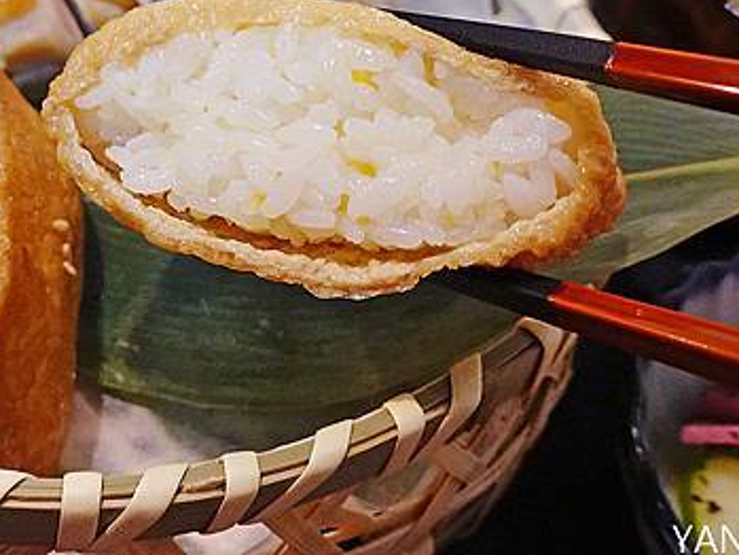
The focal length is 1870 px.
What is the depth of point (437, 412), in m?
0.284
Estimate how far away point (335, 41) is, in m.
0.288
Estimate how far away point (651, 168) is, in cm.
31.5
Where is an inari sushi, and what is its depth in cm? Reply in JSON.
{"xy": [327, 142], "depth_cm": 28.3}
